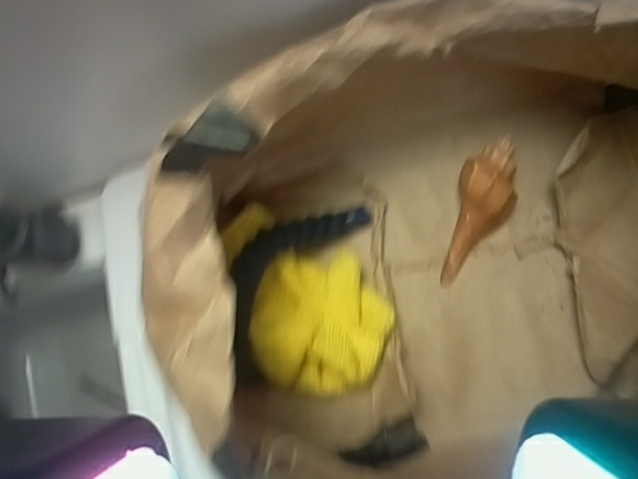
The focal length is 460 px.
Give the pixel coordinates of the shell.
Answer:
[482, 200]

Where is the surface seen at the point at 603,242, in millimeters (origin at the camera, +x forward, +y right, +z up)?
(238, 151, -1)

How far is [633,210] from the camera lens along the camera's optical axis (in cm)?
23.8

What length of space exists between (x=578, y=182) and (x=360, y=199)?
0.391ft

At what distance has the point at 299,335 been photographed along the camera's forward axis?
9.36 inches

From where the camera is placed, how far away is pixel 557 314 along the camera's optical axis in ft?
0.775

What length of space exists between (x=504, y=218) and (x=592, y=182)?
2.02 inches

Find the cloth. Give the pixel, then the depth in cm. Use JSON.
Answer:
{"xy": [314, 319], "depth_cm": 24.0}

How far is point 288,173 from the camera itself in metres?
0.272

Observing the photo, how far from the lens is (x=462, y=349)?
0.240 meters

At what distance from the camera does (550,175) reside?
25.1 cm

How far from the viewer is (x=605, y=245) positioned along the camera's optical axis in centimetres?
23.7

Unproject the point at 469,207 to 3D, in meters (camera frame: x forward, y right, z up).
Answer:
(0.250, 0.082, 0.018)

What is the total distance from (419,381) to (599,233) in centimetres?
12.5

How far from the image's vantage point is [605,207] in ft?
0.793

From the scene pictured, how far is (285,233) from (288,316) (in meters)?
0.048
